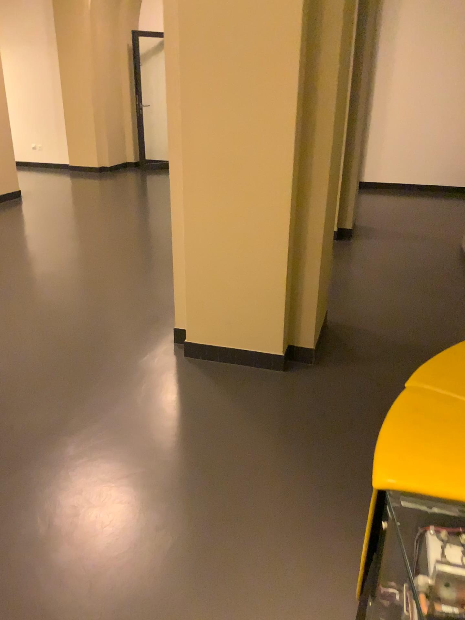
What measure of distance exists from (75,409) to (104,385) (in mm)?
230

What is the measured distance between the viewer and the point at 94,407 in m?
2.38

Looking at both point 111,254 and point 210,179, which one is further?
point 111,254

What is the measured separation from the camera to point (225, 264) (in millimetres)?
2568

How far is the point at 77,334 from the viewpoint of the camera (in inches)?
121

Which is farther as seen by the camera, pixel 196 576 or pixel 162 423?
pixel 162 423

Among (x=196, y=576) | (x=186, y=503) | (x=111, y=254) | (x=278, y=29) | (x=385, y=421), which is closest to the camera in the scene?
(x=385, y=421)

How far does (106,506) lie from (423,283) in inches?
119

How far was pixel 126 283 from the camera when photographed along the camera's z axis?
3.85m

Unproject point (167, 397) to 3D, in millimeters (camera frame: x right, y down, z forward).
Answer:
(-309, 451, 2465)

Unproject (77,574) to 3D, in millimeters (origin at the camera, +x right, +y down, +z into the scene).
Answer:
(-467, 821, 1558)

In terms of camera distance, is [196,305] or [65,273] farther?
[65,273]

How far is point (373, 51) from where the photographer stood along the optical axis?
4598 millimetres

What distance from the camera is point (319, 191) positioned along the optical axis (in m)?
2.41

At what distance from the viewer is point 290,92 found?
2.17 m

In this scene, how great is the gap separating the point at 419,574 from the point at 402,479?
21 centimetres

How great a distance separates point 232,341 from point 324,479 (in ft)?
3.19

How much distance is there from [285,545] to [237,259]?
1.34m

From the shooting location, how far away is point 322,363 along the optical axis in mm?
2773

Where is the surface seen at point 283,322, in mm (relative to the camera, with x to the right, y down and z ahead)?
(264, 96, 2615)

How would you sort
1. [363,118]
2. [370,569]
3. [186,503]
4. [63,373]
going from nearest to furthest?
[370,569] < [186,503] < [63,373] < [363,118]

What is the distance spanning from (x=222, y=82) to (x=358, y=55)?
2.76m

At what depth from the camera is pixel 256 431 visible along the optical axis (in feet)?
7.31
